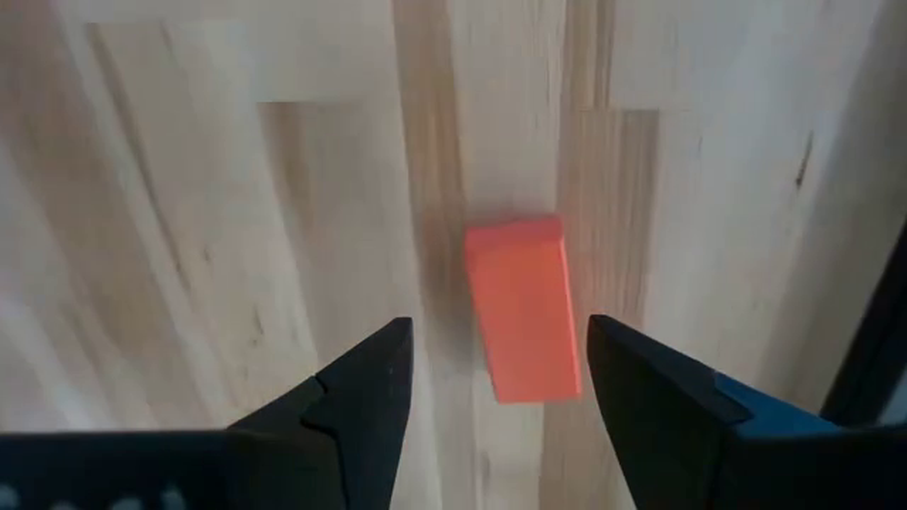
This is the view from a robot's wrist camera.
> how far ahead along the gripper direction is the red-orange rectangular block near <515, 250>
roughly 1.1 in
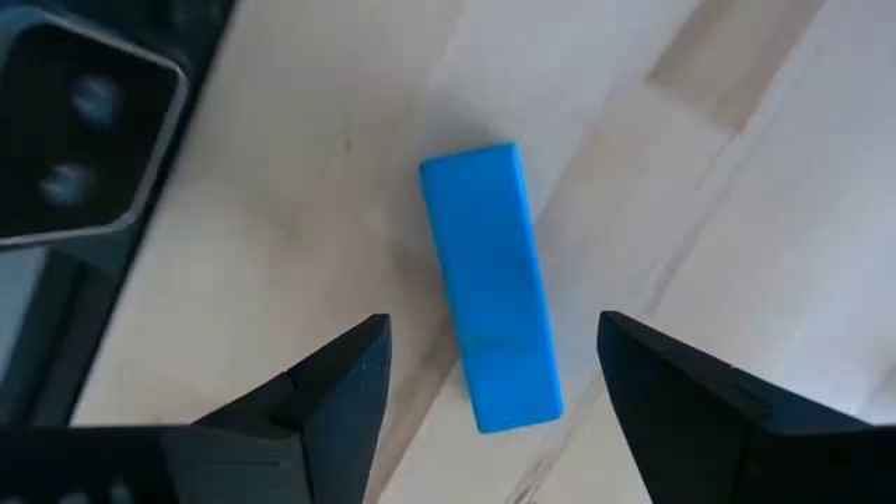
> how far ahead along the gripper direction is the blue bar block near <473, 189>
roughly 0.5 in
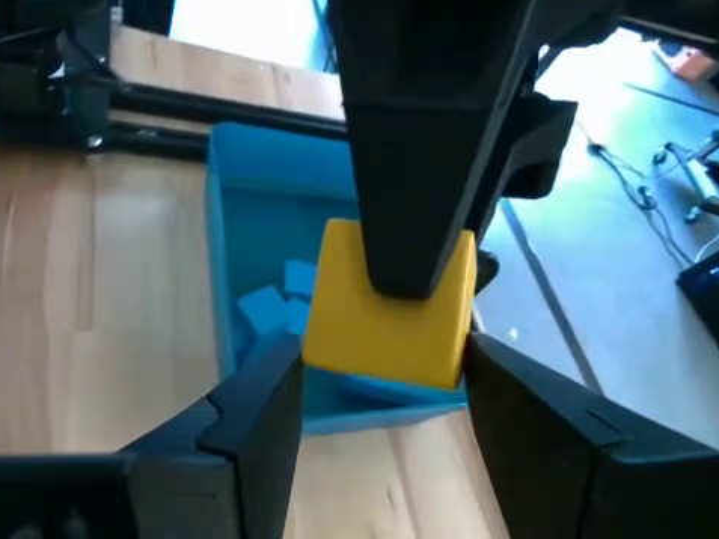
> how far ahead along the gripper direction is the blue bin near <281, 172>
roughly 14.5 in
